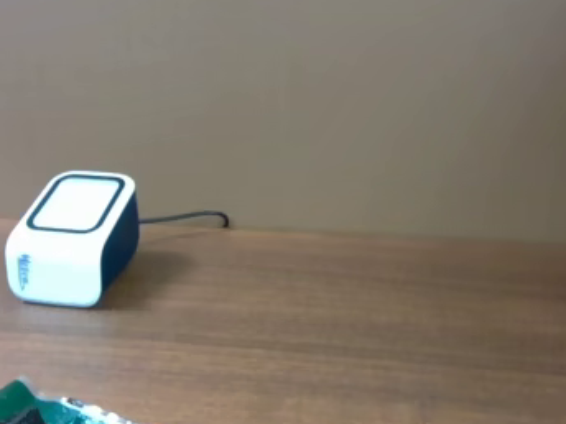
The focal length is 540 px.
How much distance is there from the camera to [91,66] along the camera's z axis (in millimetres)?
588

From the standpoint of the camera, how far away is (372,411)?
35.6cm

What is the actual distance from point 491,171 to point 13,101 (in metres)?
0.538

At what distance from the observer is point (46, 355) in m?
0.413

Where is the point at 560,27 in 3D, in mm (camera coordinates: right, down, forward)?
(279, -185, 532)

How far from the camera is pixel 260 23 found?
556 mm

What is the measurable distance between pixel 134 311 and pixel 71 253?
72 millimetres

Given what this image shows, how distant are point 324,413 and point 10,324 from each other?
0.278m

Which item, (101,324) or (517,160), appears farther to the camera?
(517,160)

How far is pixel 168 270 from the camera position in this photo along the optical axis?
544mm

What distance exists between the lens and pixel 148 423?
0.346 meters

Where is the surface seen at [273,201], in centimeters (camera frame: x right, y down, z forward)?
(-1.0, -1.2, 63.0)

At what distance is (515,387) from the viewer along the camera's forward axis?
0.380 m

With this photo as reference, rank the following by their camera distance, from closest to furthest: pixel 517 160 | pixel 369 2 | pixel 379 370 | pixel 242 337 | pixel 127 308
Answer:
pixel 379 370 → pixel 242 337 → pixel 127 308 → pixel 369 2 → pixel 517 160

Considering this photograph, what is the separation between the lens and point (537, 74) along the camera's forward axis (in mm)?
551

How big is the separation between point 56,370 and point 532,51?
0.529 meters

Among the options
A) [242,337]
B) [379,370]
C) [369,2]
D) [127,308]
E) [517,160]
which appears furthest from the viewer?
[517,160]

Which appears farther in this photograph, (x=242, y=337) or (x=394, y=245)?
(x=394, y=245)

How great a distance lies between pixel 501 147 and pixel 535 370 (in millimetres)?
272

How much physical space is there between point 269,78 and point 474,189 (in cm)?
26.2

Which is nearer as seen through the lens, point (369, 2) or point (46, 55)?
point (369, 2)

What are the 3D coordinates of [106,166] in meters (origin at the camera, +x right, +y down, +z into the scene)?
(-0.204, -0.052, 0.632)

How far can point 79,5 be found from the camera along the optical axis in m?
0.565
